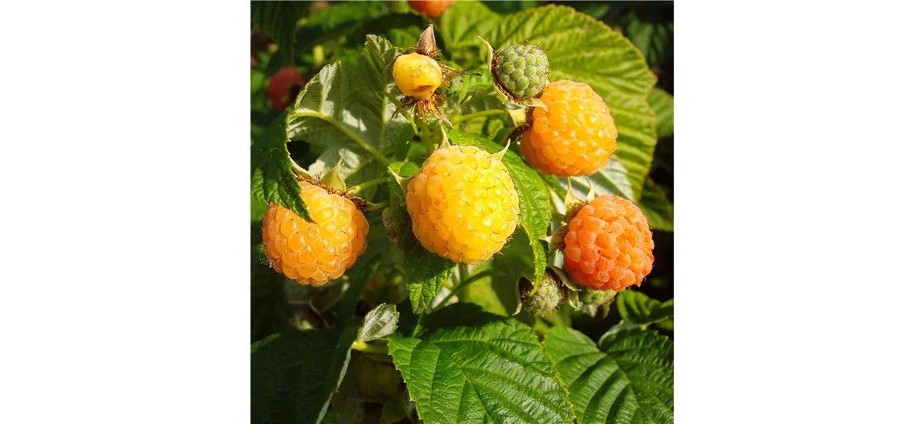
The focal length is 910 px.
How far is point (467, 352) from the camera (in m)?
0.181
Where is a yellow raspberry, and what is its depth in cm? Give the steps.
Position in the image: (463, 203)
Endpoints: (447, 147), (477, 261)
Size in pixels = sqrt((477 - 447)**2 + (261 - 147)**2) = 118 px
Actual size ~ 2.0 cm
Depth = focal length * actual size / size in pixels = 910 * 2.0 / 118 = 15.4 cm
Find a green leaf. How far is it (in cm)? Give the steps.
Position in the image: (526, 194)
Endpoints: (477, 135), (544, 272)
Size in pixels = sqrt((544 - 477)**2 + (272 - 135)**2) = 153 px
Actual size ~ 2.8 cm
Depth = focal length * actual size / size in pixels = 910 * 2.8 / 153 = 16.7 cm
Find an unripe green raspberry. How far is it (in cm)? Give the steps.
Position in the image: (522, 70)
Endpoints: (497, 52), (544, 87)
Size in pixels = sqrt((544 - 497)**2 + (87 - 52)**2) = 59 px
Actual size ~ 1.1 cm
Depth = focal length * actual size / size in pixels = 910 * 1.1 / 59 = 17.0 cm
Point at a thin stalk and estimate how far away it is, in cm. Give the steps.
Position in the image: (463, 286)
Endpoints: (433, 308), (489, 270)
Size in pixels = sqrt((489 - 433)**2 + (308 - 270)**2) = 68 px
Actual size ~ 1.5 cm
Depth = focal length * actual size / size in pixels = 910 * 1.5 / 68 = 20.1 cm
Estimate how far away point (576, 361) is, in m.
0.203
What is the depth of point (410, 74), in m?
0.161
